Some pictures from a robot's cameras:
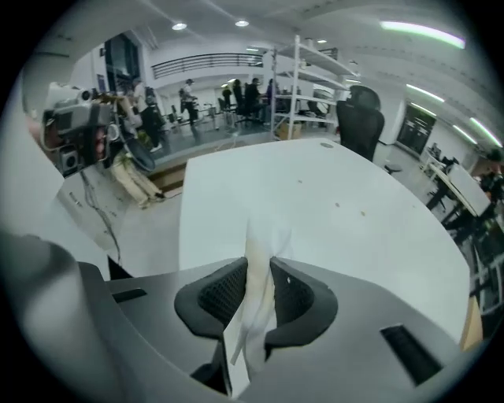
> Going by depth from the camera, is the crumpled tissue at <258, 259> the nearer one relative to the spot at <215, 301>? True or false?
False
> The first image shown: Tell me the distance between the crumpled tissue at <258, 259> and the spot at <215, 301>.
Around 5.4 centimeters
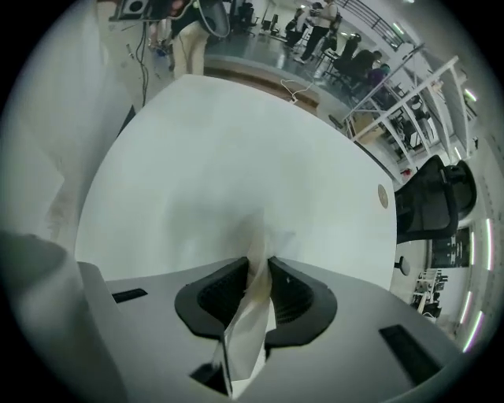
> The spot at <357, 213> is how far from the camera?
Around 16.7 centimeters
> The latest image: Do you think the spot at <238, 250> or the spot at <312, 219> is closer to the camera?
The spot at <238, 250>
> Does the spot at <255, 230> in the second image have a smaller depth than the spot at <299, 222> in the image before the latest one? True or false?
True
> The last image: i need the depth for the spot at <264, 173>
Around 14.2 centimeters
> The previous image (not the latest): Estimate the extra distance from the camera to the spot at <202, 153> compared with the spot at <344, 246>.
Around 172.6 centimeters
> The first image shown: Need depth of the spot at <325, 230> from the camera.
Around 16.0 centimeters
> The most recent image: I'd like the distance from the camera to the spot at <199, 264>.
Around 11.1 centimeters
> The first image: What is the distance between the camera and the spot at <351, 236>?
Around 15.0 centimeters
